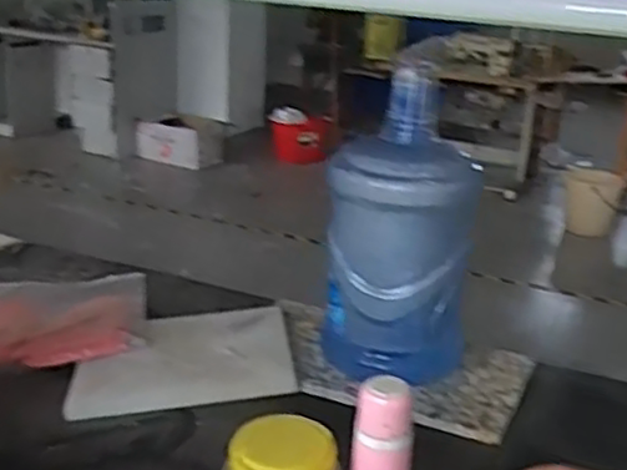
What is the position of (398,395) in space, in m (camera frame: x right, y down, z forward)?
(0.093, 0.176, 0.872)

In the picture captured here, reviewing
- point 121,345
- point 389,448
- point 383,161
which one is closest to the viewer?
point 389,448

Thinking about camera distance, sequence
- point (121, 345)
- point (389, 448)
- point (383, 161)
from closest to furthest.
point (389, 448)
point (383, 161)
point (121, 345)

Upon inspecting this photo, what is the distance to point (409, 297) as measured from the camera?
124.8cm

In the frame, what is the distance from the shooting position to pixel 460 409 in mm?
1233

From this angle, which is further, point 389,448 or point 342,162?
point 342,162

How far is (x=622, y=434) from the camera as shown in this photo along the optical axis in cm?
130.5

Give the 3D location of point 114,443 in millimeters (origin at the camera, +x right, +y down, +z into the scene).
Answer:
(-281, 295, 1156)

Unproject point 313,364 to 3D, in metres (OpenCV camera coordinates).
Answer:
(0.001, 0.214, 1.326)

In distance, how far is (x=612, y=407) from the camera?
132.5 centimetres

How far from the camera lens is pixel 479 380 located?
1307mm

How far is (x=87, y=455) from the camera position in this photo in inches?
44.62

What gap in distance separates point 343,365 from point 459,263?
0.267 metres

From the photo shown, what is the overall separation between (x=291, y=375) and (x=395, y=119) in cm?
44.1

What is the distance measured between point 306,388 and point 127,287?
50.9cm

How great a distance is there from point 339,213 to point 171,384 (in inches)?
14.75

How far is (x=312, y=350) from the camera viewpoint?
1372 millimetres

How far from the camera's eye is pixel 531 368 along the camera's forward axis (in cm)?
137.4

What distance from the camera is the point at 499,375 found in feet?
4.346

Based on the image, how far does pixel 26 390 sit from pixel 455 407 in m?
0.664

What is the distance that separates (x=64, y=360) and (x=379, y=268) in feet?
1.753

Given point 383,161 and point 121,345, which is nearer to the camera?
point 383,161
